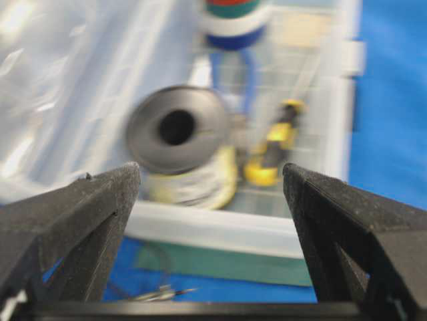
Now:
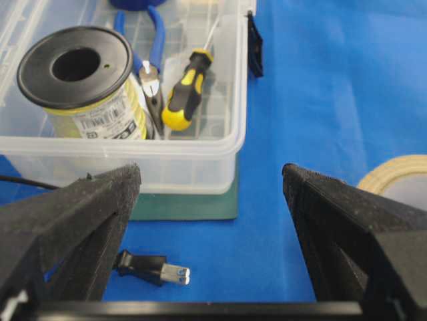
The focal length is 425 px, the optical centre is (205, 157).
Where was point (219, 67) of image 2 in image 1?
[311, 119]
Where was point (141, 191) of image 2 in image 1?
[222, 246]
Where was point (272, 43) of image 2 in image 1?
[369, 96]
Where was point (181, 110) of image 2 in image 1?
[271, 169]
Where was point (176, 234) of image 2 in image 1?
[254, 296]
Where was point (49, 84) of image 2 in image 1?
[149, 145]
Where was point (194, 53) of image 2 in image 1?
[287, 104]
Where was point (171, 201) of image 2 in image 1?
[251, 260]
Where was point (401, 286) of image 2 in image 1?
on the gripper
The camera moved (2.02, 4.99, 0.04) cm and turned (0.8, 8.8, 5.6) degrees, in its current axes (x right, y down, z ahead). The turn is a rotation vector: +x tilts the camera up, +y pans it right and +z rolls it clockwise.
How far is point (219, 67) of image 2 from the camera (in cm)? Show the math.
Same point in image 1: (311, 119)
Lens distortion: small
Corrected for the turn = (311, 119) rotated by (-0.8, -8.8, -5.6) degrees = (240, 119)
Disparity in y = 119 - 67 = 52 px
Pixels from centre = 119 - 157 = -38 px
Depth = (focal length * move down - pixels from centre * move ahead) / disparity = (425 * 4.99 - (-38) * 0.04) / 52 = (2120.75 - (-1.52)) / 52 = 2122.27 / 52 = 40.8 cm
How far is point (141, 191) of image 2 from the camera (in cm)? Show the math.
Same point in image 1: (222, 246)
Lens distortion: small
Corrected for the turn = (222, 246) rotated by (-0.8, -8.8, -5.6) degrees = (166, 254)
Disparity in y = 254 - 191 = 63 px
Pixels from centre = 254 - 157 = 97 px
Depth = (focal length * move down - pixels from centre * move ahead) / disparity = (425 * 4.99 - 97 * 0.04) / 63 = (2120.75 - 3.88) / 63 = 2116.87 / 63 = 33.6 cm
